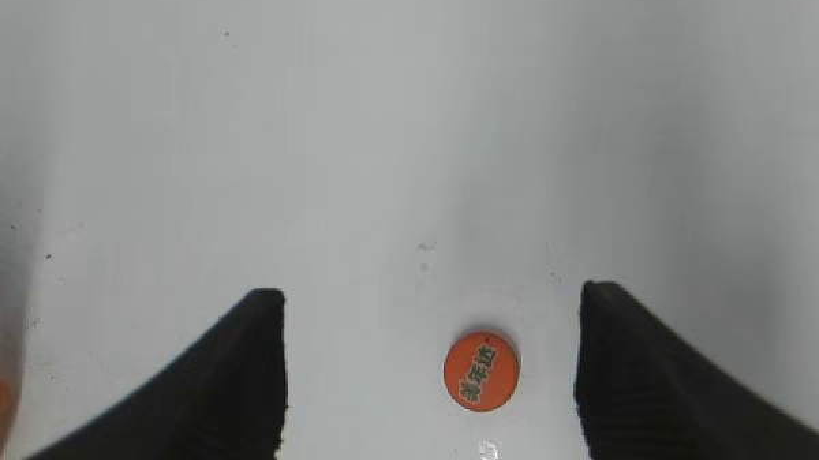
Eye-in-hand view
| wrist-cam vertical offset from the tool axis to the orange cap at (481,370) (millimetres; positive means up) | -100 |
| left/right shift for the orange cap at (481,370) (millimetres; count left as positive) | -21 |
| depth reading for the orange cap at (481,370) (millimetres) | 265 |
